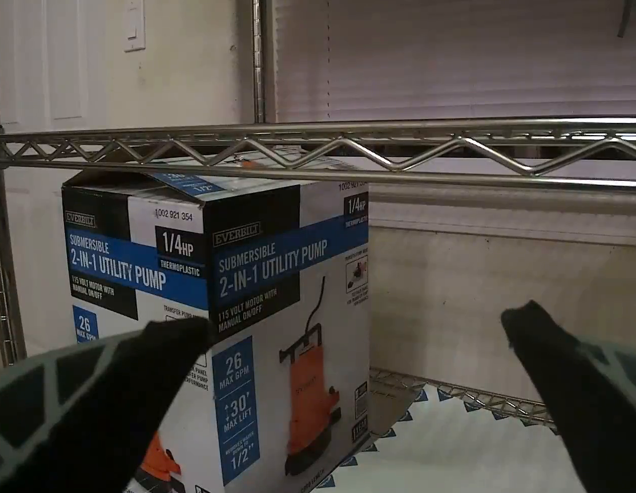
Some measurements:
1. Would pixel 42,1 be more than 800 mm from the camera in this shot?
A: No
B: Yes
B: Yes
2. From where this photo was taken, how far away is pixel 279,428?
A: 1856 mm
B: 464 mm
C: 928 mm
B: 464 mm
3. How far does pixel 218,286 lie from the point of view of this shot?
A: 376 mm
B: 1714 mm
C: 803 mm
A: 376 mm
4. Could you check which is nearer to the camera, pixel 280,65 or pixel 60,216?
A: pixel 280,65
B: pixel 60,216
A: pixel 280,65
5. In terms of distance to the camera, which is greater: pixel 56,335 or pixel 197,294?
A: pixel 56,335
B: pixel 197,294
A: pixel 56,335
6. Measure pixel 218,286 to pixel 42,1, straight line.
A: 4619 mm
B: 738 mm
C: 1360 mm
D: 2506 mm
C: 1360 mm
